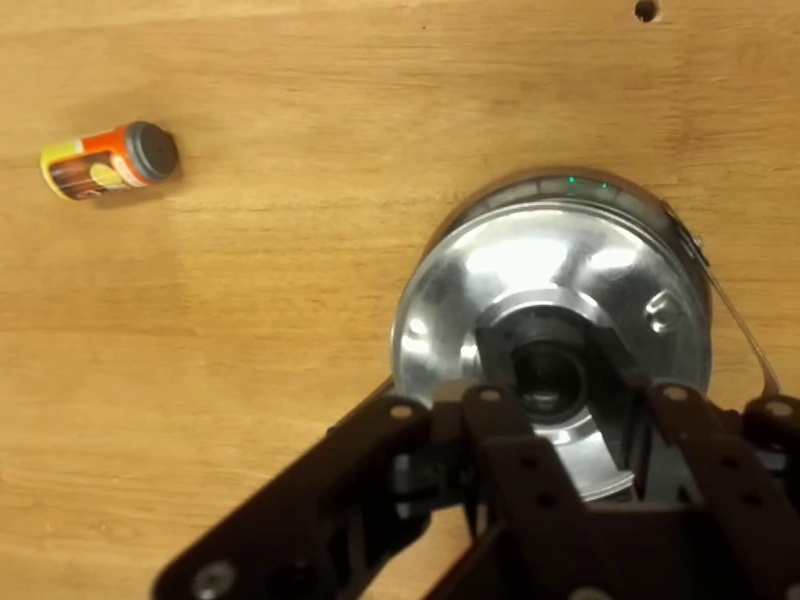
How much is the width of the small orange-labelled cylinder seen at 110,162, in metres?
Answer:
0.026 metres
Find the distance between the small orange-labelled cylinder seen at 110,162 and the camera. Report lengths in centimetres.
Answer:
28.0 centimetres
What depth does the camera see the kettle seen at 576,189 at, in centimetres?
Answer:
18.4 centimetres
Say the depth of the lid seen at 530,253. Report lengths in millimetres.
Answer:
180 millimetres
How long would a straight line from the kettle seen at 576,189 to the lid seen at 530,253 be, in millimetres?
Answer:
25 millimetres
